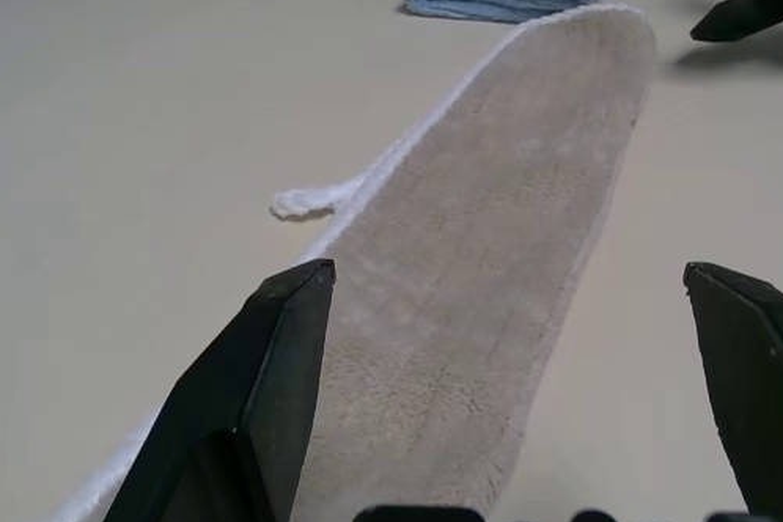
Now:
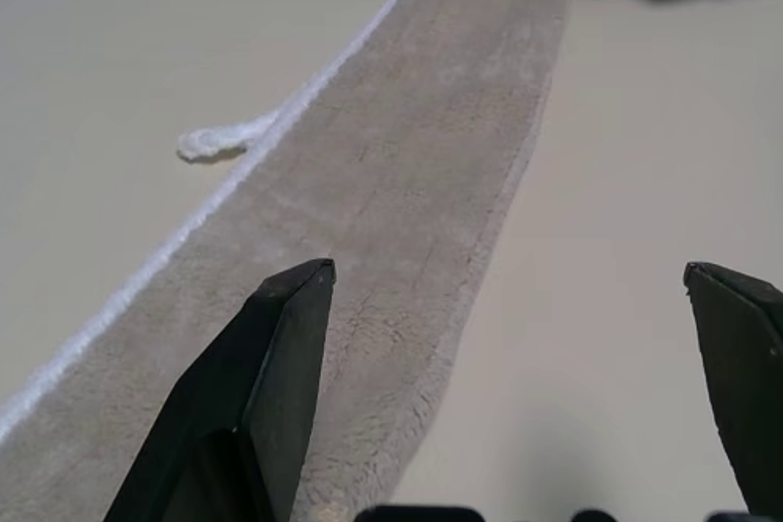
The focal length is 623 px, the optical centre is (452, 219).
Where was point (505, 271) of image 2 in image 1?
[575, 347]
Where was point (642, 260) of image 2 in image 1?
hidden
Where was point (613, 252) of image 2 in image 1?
[679, 334]
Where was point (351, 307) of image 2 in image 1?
[431, 374]
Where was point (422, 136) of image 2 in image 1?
[497, 207]
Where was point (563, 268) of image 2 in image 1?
[630, 347]
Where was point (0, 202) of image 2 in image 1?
[116, 249]
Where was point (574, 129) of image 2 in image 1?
[643, 207]
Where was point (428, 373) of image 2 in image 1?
[501, 444]
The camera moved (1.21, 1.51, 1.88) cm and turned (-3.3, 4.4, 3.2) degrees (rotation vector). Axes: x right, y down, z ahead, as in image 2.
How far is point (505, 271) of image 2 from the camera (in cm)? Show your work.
Match in image 1: (575, 347)
Lens distortion: small
With the camera's turn undone = (575, 347) rotated by (3.3, -4.4, -3.2) degrees = (531, 303)
Parallax in y = 303 - 271 = 32 px
Pixels from centre = 303 - 219 = 84 px
Depth = (focal length · move down - pixels from centre · move ahead) / parallax = (623 · 1.51 - 84 · 1.88) / 32 = (940.73 - 157.92) / 32 = 782.81 / 32 = 24.5 cm
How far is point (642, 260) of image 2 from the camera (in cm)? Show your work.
Match in image 1: hidden, so can't triangulate
Depth ≈ 24.5 cm
